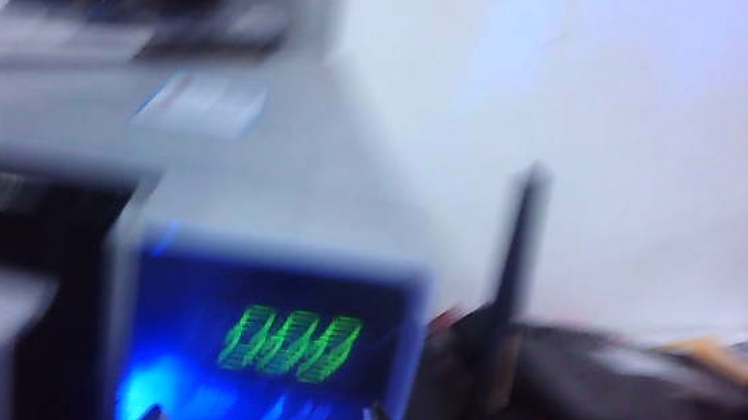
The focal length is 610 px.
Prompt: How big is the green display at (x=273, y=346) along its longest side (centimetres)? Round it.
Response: 3 centimetres

